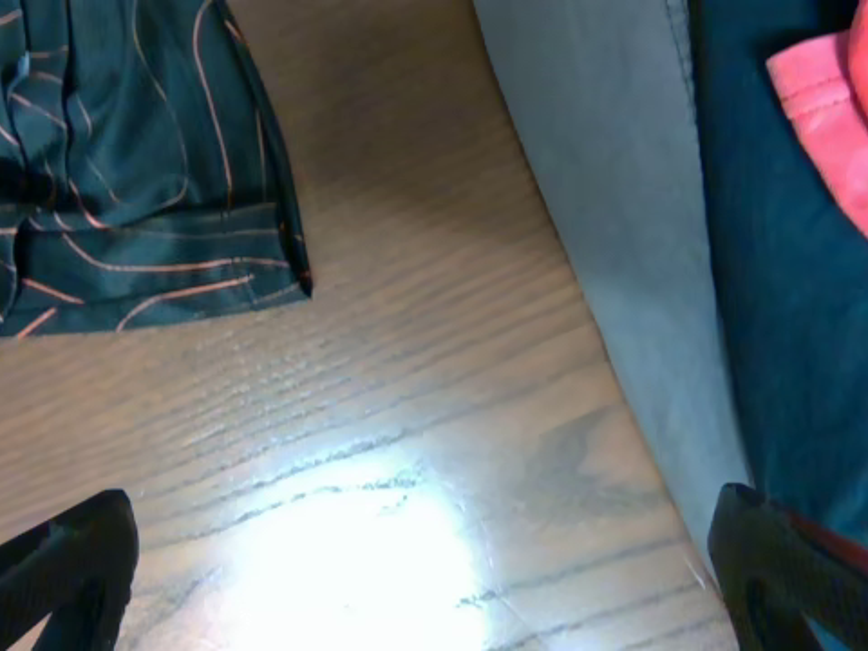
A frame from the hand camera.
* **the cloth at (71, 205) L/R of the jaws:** Left
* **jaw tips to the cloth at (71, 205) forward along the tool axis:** 129 mm
